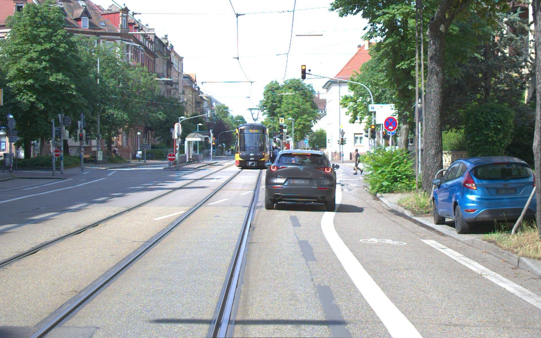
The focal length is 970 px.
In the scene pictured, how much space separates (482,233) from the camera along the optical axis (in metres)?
19.0

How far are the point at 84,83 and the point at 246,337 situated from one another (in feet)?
240

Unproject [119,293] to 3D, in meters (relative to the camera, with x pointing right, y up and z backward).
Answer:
(-1.56, -1.33, -10.11)

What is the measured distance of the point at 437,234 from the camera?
18.8m

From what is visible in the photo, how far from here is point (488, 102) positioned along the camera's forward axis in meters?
41.2

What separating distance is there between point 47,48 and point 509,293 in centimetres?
6913

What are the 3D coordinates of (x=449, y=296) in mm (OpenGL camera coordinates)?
(1957, -1408, -10461)

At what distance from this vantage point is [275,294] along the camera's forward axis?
33.2 feet

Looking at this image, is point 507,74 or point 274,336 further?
point 507,74

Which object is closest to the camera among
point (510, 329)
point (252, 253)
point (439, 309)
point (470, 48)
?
point (510, 329)

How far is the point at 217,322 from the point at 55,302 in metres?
1.97

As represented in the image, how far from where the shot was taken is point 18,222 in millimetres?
19721

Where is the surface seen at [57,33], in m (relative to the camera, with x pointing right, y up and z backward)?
(-16.78, 10.41, -76.80)

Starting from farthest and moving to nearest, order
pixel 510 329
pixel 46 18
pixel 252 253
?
pixel 46 18 > pixel 252 253 > pixel 510 329

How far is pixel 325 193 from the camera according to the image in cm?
2350

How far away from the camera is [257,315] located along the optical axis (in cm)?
889

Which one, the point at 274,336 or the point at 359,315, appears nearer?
the point at 274,336

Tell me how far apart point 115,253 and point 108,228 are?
457 cm

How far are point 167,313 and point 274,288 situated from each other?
77.0 inches

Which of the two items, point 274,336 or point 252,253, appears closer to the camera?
point 274,336

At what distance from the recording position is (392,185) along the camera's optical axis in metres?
35.1

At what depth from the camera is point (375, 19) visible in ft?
130

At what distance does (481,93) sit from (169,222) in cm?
2493
